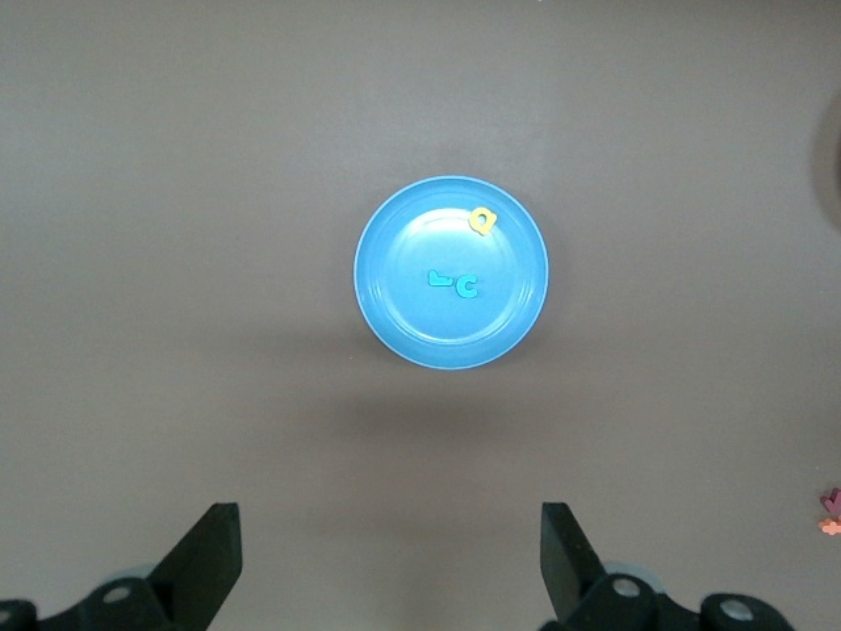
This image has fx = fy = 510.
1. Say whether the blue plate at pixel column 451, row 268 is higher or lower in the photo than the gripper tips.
Higher
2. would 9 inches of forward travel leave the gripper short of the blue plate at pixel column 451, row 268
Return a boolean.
True
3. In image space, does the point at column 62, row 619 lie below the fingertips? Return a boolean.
True
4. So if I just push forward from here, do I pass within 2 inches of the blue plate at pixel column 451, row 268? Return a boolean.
False
